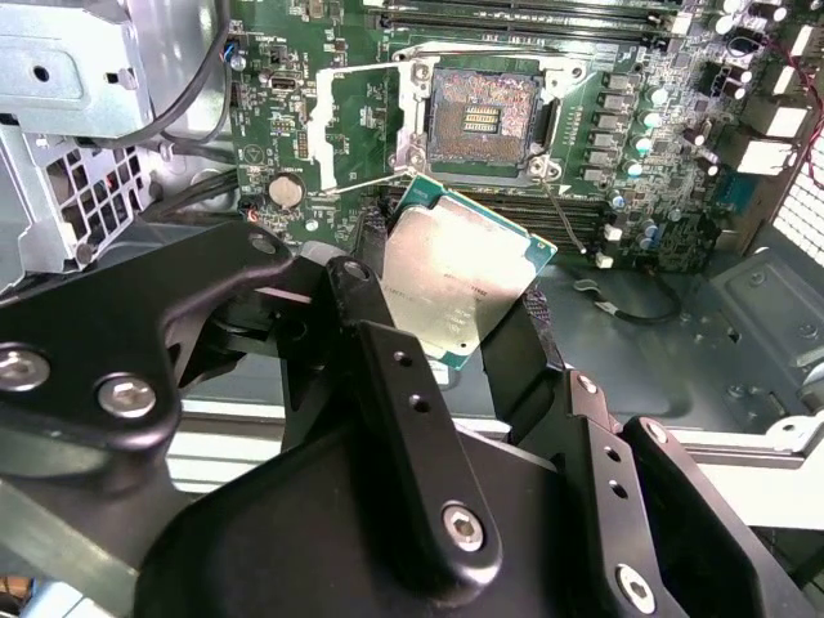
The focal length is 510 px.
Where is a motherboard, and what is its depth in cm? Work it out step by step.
Pixel: (634, 121)
Opposite edges: (233, 135), (800, 135)
Size in pixels = 800 - 233 = 567 px
True size ≈ 30.5 cm
Depth = focal length · true size / size in pixels = 510 · 30.5 / 567 = 27.4 cm
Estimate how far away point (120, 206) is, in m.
0.295
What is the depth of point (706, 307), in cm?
28.9
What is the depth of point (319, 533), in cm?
6.1
